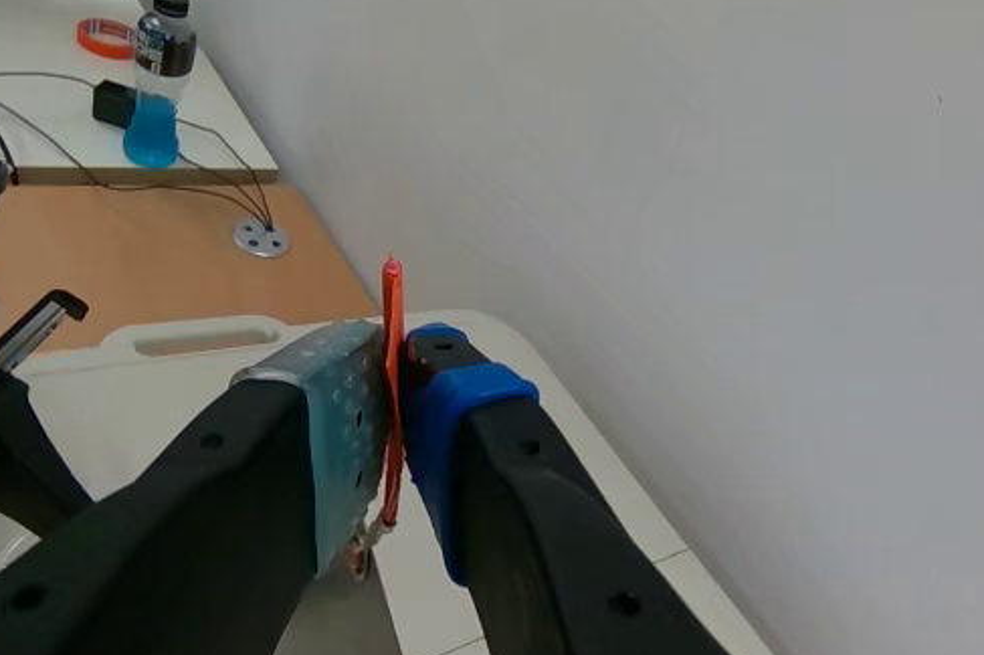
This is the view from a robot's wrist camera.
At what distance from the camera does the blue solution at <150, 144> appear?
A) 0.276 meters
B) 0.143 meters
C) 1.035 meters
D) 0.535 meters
C)

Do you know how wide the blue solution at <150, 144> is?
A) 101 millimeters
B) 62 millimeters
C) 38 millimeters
B)

